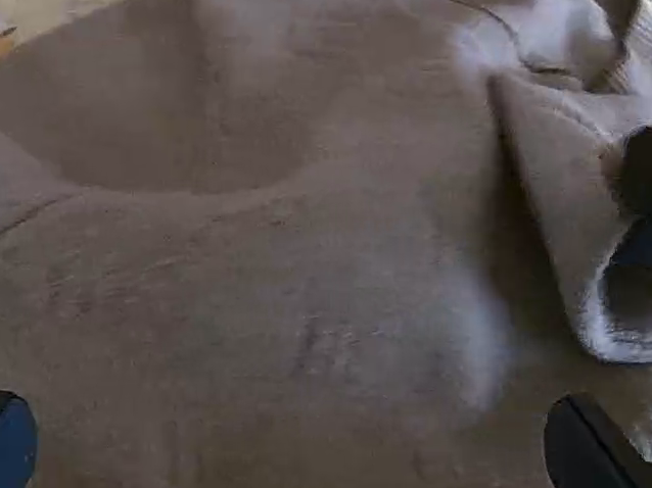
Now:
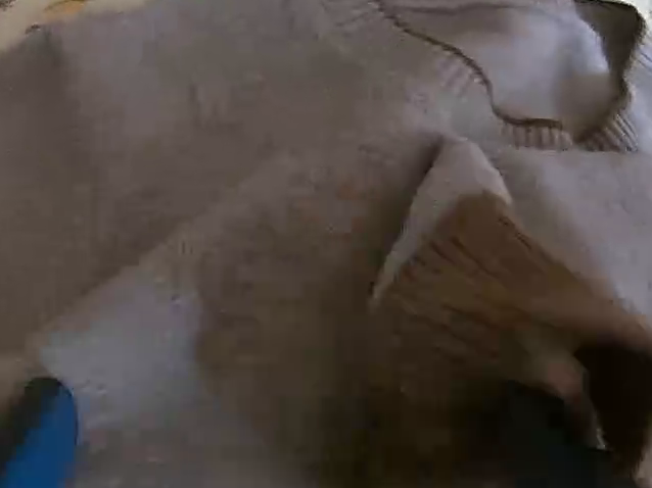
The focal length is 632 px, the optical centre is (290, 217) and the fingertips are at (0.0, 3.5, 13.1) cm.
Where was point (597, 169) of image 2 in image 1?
[603, 108]
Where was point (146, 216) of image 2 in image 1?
[263, 114]
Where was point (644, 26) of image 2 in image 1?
[642, 4]
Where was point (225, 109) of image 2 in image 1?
[318, 44]
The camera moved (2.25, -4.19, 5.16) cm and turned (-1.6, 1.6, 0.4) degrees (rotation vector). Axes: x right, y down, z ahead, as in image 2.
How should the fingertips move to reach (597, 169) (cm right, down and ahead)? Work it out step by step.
In image 1: (603, 108)
Lens distortion: too large to triangulate
Estimated depth ≈ 20.7 cm
Right of the camera ≈ 11.0 cm
Down from the camera ≈ -1.7 cm
From the fingertips = (right, down, depth) − fingertips = (11.0, -1.7, 20.7) − (0.0, 3.5, 13.1) = (11.0, -5.2, 7.6) cm
Between the fingers? no
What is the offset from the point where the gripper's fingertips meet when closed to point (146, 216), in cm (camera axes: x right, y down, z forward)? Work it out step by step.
In image 1: (263, 114)
Lens distortion: small
Without the rotation = (263, 114) rotated by (1.6, -1.6, -0.4) degrees = (244, 96)
Disparity in y = 96 − 216 = -120 px
Pixels from centre = 96 − 217 = -121 px
Depth = (focal length × move down − pixels from centre × move ahead) ÷ disparity = (632 × (-4.19) − (-121) × 5.16) ÷ (-120) = (-2648.08 − (-624.36)) ÷ (-120) = -2023.72 ÷ (-120) = 16.9 cm
Right of the camera = (x − centre x) × depth ÷ focal length = (146 − 290) × 16.9 ÷ 632 = -3.9 cm
Down from the camera = (y − centre y) × depth ÷ focal length = (216 − 217) × 16.9 ÷ 632 = 0.0 cm
From the fingertips = (right, down, depth) − fingertips = (-3.9, 0.0, 16.9) − (0.0, 3.5, 13.1) = (-3.9, -3.5, 3.8) cm
Between the fingers? no
